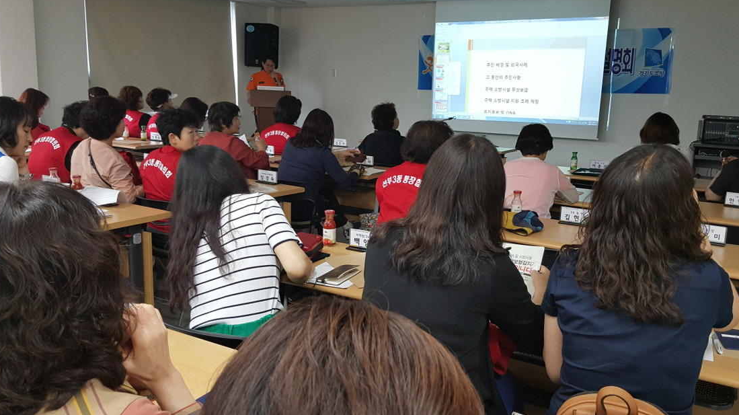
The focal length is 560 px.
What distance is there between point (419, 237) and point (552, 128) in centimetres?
656

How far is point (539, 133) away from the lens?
3580mm

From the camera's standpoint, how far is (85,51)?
24.1ft

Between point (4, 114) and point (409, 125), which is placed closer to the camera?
point (4, 114)

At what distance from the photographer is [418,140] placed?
2947 millimetres

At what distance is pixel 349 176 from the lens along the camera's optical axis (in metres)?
4.54

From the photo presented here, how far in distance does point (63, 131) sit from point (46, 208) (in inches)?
154

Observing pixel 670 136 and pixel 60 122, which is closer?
pixel 670 136

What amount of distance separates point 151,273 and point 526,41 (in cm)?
598

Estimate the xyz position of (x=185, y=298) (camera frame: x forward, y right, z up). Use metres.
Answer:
(2.08, -0.67, -0.33)

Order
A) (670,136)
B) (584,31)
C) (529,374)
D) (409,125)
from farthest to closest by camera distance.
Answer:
(409,125)
(584,31)
(670,136)
(529,374)

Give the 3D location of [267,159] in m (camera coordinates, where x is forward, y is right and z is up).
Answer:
(4.80, -0.87, 0.41)

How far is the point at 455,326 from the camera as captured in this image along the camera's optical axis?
1530mm

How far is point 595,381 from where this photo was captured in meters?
1.44

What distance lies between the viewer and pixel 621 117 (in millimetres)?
7278

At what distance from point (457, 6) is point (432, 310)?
725cm

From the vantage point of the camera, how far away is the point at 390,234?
5.49 ft

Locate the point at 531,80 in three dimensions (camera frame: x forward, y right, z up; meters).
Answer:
(7.56, 2.23, 1.75)

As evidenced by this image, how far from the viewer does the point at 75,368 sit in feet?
2.97

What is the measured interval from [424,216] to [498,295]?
306 mm

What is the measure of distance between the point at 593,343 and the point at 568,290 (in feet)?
0.48

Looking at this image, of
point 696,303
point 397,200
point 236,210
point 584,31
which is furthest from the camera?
point 584,31

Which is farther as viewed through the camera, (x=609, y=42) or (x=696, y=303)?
(x=609, y=42)
